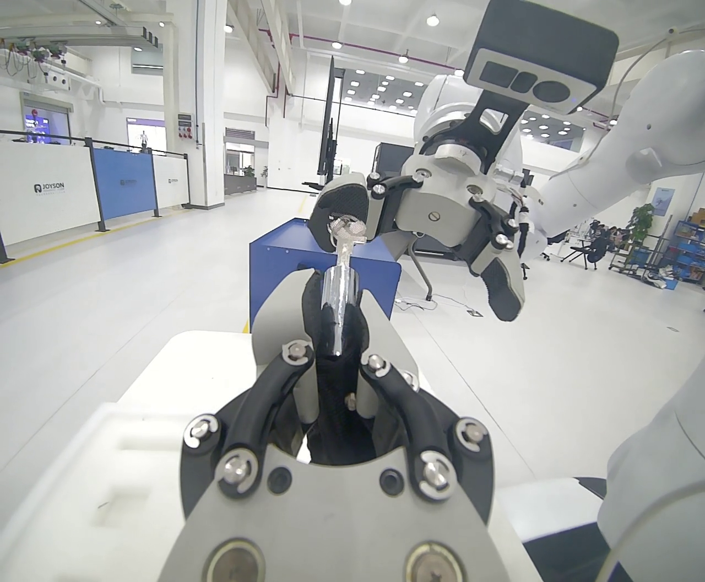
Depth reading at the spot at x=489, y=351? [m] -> 1.96 m
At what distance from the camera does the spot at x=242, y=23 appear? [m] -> 4.55 m
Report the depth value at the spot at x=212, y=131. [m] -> 4.92 m
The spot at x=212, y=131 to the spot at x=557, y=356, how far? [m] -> 6.24 m
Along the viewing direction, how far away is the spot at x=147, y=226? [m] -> 4.00 m
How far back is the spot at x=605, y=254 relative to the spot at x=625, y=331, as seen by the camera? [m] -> 2.90 m
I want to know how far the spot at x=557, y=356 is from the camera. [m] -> 2.01 m
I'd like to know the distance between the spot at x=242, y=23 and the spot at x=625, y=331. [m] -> 7.58 m
